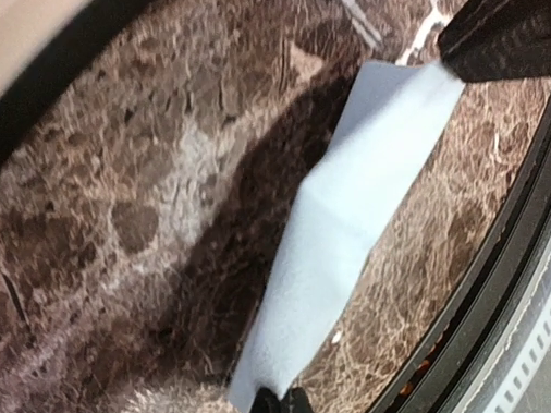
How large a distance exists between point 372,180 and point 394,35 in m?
0.088

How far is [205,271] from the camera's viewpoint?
12.3 centimetres

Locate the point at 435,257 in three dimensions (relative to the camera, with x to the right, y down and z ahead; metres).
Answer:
(0.073, 0.024, 0.161)

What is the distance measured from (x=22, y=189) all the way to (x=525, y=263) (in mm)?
253

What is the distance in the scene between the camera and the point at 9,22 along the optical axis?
0.094 m

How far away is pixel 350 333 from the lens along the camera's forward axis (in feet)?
0.476

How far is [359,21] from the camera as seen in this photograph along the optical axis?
143 mm

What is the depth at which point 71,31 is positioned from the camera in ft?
0.338

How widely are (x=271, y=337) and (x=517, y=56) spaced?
10.3 cm

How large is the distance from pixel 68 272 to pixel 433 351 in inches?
6.54

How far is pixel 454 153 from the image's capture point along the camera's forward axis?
0.536ft

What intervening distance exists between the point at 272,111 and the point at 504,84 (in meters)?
0.147

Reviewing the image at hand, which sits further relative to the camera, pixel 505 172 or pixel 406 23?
pixel 505 172

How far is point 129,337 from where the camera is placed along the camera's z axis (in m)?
0.114

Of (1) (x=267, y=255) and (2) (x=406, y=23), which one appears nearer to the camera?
(1) (x=267, y=255)

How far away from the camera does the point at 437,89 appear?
10.1 centimetres

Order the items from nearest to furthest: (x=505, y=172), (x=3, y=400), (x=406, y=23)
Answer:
(x=3, y=400) → (x=406, y=23) → (x=505, y=172)

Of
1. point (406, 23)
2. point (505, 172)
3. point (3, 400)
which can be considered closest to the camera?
point (3, 400)

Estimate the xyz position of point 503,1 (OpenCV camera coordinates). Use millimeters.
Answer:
(60, -53, 75)

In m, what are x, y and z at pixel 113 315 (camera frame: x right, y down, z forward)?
(-0.053, 0.036, 0.112)

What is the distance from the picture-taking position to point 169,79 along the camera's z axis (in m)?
0.116

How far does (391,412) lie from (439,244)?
0.087 meters

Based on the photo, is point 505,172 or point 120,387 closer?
point 120,387
